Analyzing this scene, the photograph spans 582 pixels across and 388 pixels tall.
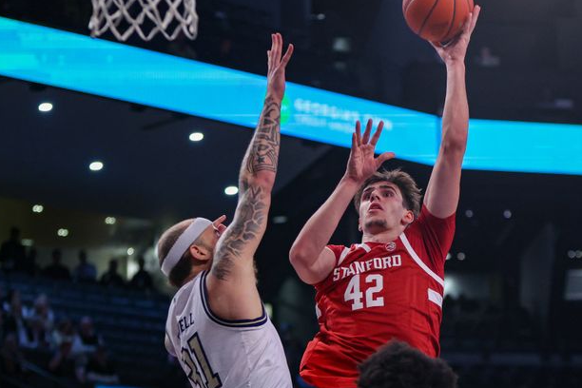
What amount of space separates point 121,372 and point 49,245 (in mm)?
13080

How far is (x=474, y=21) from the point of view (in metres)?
4.73

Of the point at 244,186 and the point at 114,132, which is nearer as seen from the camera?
the point at 244,186

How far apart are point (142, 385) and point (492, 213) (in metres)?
11.1

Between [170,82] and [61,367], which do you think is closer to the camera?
[61,367]

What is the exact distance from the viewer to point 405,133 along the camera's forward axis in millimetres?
16976

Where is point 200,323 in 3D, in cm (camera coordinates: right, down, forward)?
(-33, 47, 371)

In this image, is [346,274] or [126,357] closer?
[346,274]

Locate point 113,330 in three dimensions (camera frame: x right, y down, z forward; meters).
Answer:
(-2.96, 2.28, 17.06)

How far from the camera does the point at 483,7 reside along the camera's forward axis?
20.9m

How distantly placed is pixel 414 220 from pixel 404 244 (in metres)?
0.17

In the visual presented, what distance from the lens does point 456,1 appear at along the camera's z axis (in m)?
4.80

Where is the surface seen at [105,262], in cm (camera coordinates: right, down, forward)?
(-500, 185, 2745)

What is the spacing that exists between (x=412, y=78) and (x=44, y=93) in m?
6.58

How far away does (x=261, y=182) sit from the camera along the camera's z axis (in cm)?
377

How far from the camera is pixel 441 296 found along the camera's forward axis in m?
4.47

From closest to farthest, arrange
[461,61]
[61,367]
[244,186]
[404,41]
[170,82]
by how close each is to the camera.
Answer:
[244,186] → [461,61] → [61,367] → [170,82] → [404,41]

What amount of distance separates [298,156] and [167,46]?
13.2 ft

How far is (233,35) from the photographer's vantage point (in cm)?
1644

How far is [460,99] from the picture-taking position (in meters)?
4.41

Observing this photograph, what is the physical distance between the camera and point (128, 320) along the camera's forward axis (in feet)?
58.0

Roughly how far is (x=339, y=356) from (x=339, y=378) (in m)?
0.10

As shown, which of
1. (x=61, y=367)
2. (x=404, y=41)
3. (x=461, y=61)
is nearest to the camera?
(x=461, y=61)
